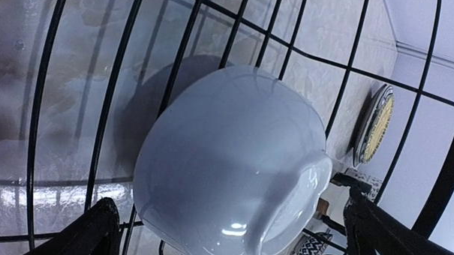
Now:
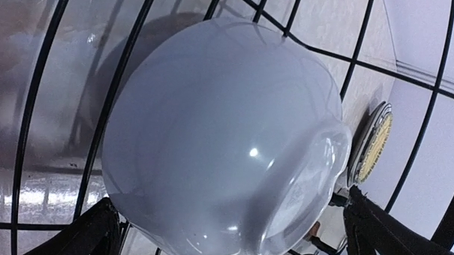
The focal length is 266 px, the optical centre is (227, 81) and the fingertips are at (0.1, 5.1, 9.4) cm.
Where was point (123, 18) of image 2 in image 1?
[156, 54]
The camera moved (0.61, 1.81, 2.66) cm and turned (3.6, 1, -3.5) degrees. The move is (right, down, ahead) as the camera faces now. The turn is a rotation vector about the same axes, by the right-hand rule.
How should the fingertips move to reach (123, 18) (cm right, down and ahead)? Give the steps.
Match in image 1: (156, 54)
Lens distortion: too large to triangulate
Depth by eye ~ 10.0 cm
Right of the camera ~ -4.2 cm
Down from the camera ~ -2.6 cm
Offset = (right, down, depth) - fingertips = (-4.2, -2.6, 10.0) - (0.1, 5.1, 9.4) = (-4.3, -7.7, 0.6) cm
Would closing now pinch that exact spot? no
